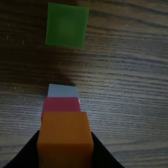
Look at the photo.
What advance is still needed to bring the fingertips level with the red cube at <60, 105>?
0.020 m
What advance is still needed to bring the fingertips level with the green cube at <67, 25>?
0.035 m
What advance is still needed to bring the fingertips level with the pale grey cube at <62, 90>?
0.047 m
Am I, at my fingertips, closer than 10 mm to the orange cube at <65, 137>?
no
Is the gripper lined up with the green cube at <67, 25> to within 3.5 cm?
no
